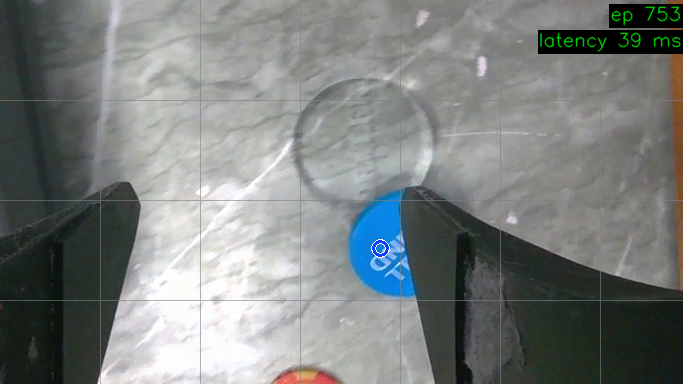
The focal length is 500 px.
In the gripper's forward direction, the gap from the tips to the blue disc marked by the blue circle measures 1.7 cm.
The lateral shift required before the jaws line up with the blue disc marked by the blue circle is 4.4 cm right.
